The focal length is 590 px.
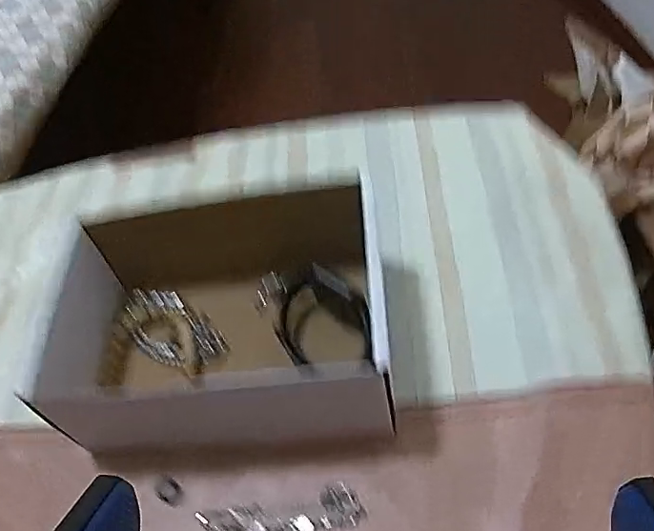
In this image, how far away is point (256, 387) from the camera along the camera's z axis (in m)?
0.241

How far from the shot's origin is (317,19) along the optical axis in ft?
4.884

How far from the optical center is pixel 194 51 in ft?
4.870

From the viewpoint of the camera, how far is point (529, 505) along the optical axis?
247mm

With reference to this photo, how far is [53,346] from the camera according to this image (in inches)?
11.14

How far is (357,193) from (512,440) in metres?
0.151

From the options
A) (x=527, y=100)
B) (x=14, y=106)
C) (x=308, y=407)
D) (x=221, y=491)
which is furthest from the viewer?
(x=527, y=100)

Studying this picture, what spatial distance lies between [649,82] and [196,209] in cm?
79.6

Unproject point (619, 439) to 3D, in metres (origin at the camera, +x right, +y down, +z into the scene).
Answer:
(0.145, 0.085, 0.258)

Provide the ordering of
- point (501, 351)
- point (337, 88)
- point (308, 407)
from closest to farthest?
1. point (308, 407)
2. point (501, 351)
3. point (337, 88)

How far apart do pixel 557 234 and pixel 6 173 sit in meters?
0.596

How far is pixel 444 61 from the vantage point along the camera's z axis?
1.265 meters

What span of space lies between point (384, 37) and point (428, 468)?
4.232ft

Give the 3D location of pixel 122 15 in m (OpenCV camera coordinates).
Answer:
(-0.691, -0.840, 1.763)

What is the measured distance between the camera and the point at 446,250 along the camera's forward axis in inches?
13.79

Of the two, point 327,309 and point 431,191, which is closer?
point 327,309

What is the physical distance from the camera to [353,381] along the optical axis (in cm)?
23.8

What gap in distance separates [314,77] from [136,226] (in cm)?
105.7

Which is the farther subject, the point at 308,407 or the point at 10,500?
the point at 10,500

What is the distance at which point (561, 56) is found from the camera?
1.232 m

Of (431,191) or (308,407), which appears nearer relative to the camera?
(308,407)

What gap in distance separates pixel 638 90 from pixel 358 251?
67.8 centimetres

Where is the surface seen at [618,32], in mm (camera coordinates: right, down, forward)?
(674, -569, 1198)
